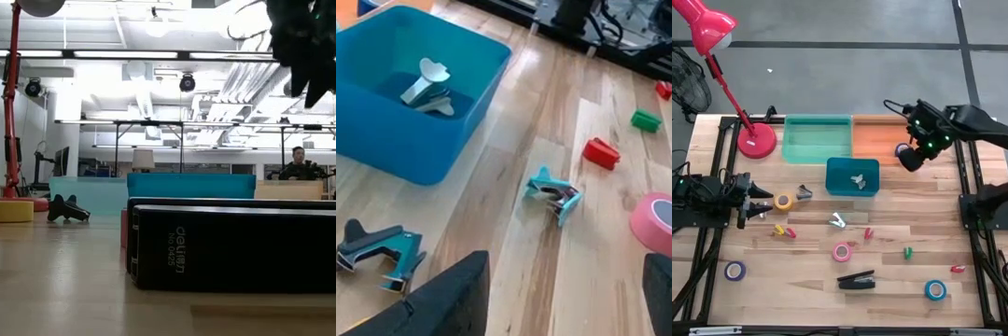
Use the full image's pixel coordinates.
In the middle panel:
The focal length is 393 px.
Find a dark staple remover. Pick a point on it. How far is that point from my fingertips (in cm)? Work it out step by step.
Where the fingertips would meet: pixel (569, 277), depth ~ 11.0 cm
Dark staple remover: pixel (380, 250), depth ~ 23.7 cm
Ahead = object depth - fingertip depth = 23.7 - 11.0 = 12.7 cm
Right of the fingertips ~ -10.3 cm
Down from the fingertips ~ 0.6 cm
Straight-line distance = sqrt(ahead**2 + right**2 + down**2) = sqrt(12.7**2 + (-10.3)**2 + 0.6**2) = 16.4 cm
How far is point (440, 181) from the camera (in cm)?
32.4
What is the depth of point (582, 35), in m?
0.681
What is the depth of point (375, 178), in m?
0.302
